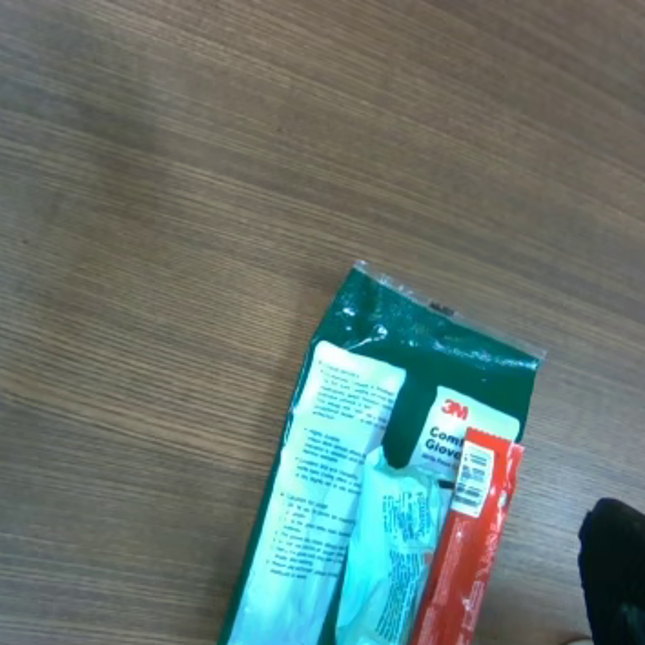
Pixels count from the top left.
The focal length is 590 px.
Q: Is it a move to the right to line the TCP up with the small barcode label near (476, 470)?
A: yes
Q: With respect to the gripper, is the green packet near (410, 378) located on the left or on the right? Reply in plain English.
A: The side of the gripper that the green packet near (410, 378) is on is the right.
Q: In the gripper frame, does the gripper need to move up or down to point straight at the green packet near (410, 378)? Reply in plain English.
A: In the gripper's own frame, pointing straight at the green packet near (410, 378) requires the gripper to move down.
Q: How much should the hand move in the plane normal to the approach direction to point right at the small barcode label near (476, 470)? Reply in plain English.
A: The in-plane displacement from the gripper axis to the small barcode label near (476, 470) amounts to 96 millimetres to the right and 111 millimetres down.
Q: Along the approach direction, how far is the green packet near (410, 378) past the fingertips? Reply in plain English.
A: In the gripper's forward direction, the gap from the tips to the green packet near (410, 378) measures 199 millimetres.
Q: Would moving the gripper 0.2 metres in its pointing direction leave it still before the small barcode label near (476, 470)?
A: no
